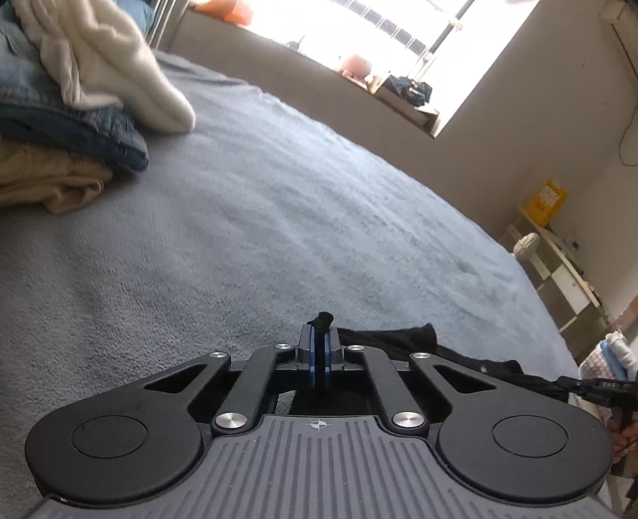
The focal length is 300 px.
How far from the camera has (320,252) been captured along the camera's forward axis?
283mm

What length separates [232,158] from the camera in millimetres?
327

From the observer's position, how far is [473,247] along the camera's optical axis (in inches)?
24.96

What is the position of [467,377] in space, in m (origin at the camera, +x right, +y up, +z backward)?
(0.045, -0.036, -0.078)

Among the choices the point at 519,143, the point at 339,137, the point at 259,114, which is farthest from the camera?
the point at 519,143

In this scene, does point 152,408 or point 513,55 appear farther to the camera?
point 513,55

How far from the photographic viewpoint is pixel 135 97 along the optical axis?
0.647ft

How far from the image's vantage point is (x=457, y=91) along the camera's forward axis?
1.241 meters

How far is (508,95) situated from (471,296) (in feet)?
4.330

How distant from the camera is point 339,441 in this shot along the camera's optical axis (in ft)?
0.179

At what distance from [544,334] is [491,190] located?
1.070 m

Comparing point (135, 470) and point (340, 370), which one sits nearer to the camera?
point (135, 470)

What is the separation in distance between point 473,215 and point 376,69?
3.179ft

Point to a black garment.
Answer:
(403, 340)

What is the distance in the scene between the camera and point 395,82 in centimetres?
130.7

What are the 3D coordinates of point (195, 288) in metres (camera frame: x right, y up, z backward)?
(-0.078, -0.018, -0.177)

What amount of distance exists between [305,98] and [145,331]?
1.319 meters

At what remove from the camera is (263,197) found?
301 millimetres

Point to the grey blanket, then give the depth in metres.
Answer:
[279, 224], 0.279 metres
